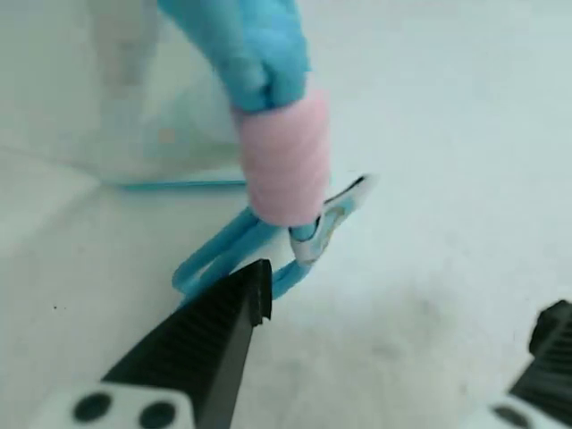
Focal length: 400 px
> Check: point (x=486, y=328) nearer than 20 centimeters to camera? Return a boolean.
true
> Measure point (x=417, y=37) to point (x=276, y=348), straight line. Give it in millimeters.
222
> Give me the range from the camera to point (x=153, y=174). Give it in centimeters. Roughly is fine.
25
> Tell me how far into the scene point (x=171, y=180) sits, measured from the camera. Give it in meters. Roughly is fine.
0.25
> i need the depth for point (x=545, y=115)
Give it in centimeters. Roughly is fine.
21
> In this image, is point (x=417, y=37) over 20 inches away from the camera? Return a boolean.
false
